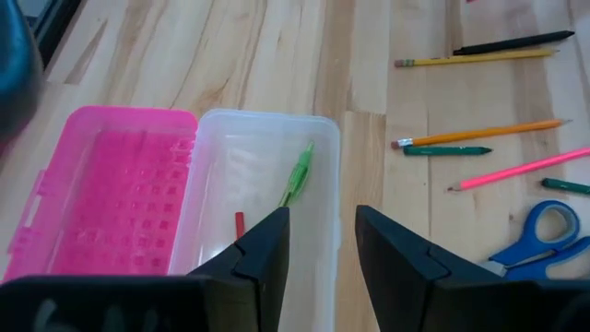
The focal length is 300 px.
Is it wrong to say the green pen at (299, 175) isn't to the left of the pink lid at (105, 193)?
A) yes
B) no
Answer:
B)
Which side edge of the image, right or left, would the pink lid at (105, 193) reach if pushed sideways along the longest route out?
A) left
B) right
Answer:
B)
